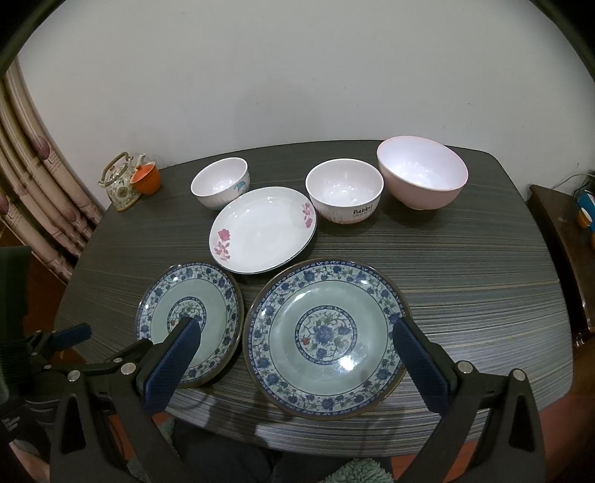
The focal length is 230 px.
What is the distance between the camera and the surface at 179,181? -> 53.5 cm
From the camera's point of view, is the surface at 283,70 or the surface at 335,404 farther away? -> The surface at 283,70
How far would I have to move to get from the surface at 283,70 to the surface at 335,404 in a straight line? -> 58.7 cm
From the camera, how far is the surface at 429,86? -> 34.3 cm
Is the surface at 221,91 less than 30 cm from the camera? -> No
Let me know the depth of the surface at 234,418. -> 21.7 cm
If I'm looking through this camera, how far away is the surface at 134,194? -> 52.3 cm
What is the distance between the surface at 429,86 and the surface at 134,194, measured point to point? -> 81.1 cm
